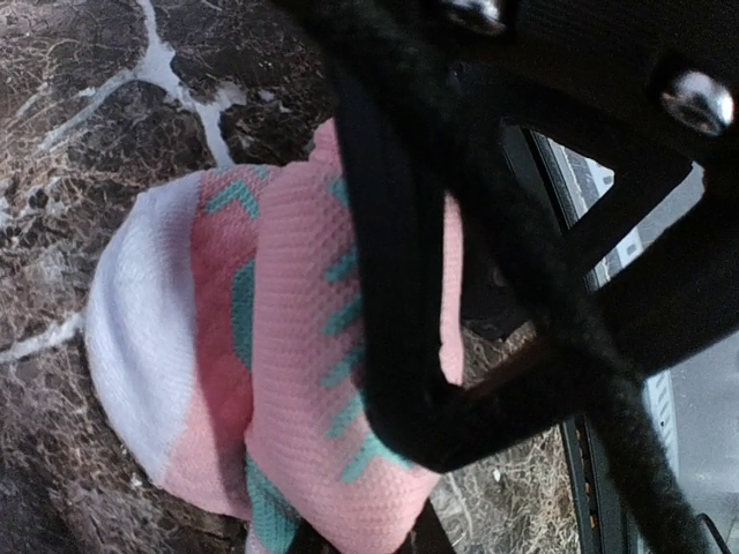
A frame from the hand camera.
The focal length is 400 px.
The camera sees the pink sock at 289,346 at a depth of 6.2 cm.
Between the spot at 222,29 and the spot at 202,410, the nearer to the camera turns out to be the spot at 202,410.
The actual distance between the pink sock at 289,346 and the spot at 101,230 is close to 6.7 cm.
